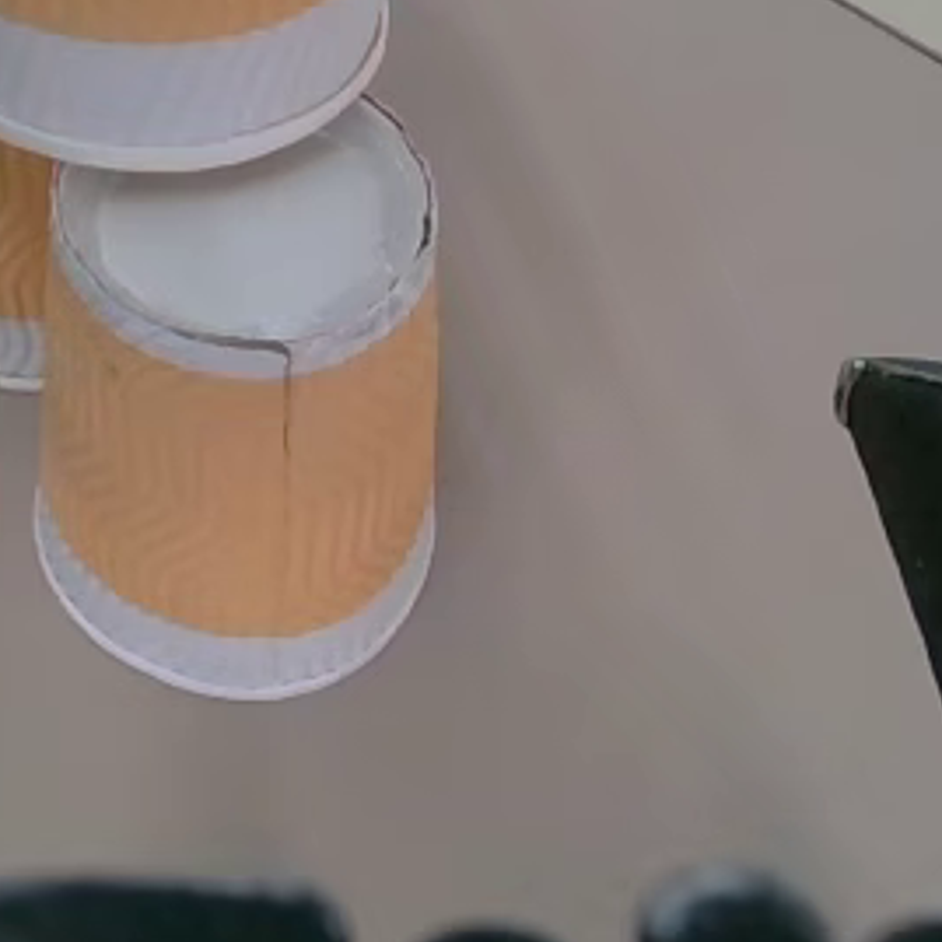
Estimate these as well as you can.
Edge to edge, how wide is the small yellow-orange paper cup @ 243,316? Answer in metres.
0.058 m
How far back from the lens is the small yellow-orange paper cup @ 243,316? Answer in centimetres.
18.0 cm
